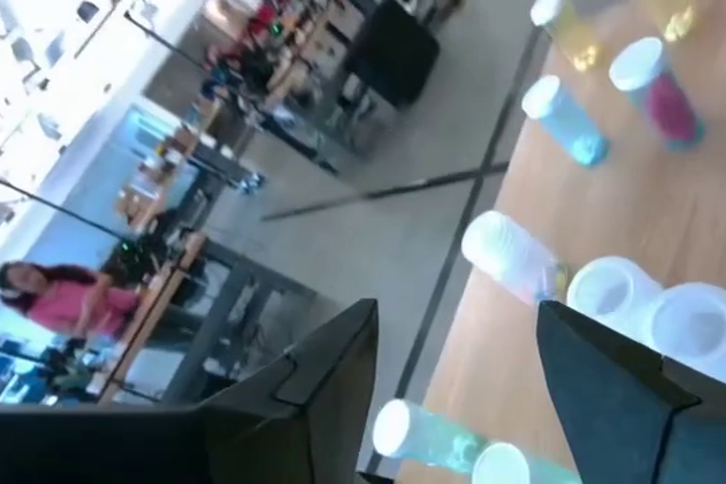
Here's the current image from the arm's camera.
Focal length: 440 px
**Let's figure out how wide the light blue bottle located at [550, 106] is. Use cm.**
Approximately 2.3 centimeters.

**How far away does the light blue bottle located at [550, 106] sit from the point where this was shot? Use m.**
It's 0.252 meters away.

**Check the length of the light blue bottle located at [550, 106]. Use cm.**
around 6.4 centimeters

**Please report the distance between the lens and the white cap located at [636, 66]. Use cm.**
That's 21.2 centimeters.

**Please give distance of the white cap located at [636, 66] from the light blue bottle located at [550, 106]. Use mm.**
Around 51 millimeters.

